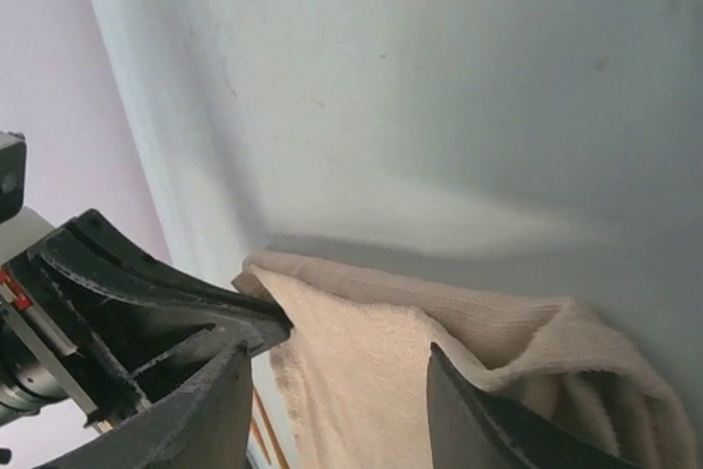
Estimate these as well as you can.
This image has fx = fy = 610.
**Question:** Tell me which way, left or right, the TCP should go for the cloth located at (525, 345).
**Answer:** Right.

